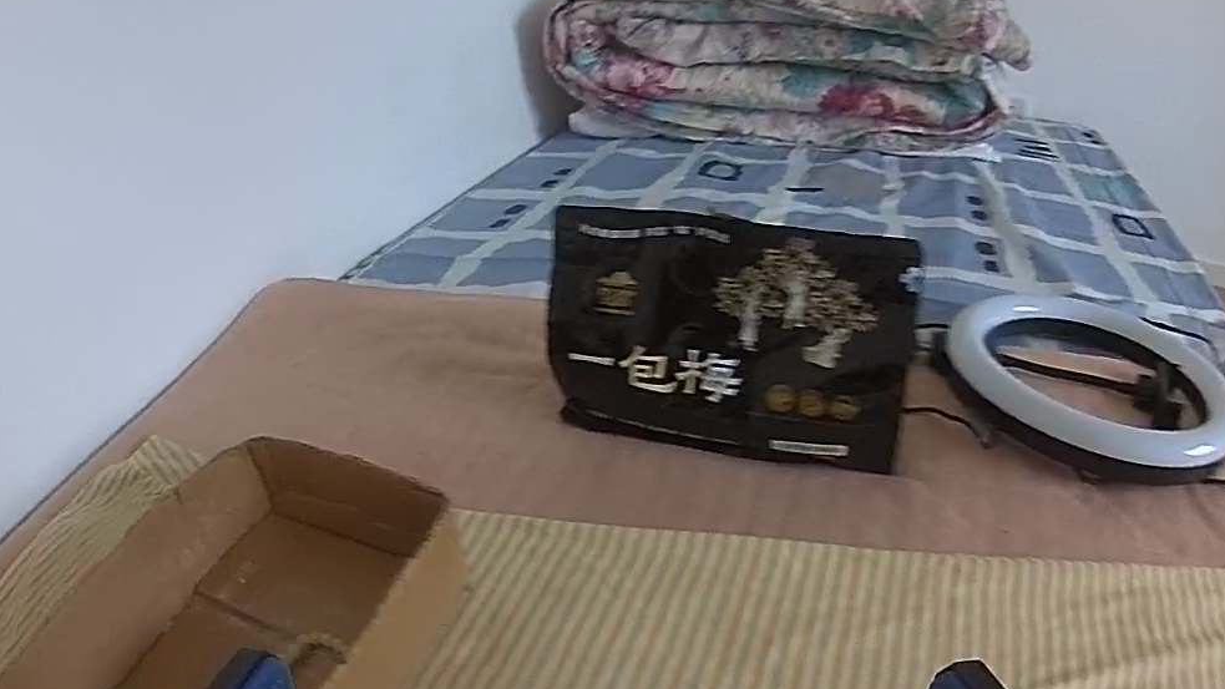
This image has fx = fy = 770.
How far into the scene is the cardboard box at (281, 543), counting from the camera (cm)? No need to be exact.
About 44 centimetres.
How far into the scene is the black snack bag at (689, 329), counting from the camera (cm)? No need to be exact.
About 47 centimetres.
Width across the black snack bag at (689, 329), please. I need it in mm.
That'd be about 146 millimetres.
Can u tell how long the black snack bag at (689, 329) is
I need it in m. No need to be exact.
Estimated 0.23 metres.
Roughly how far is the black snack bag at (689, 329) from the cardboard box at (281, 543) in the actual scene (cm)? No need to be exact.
Straight line: 29 centimetres.
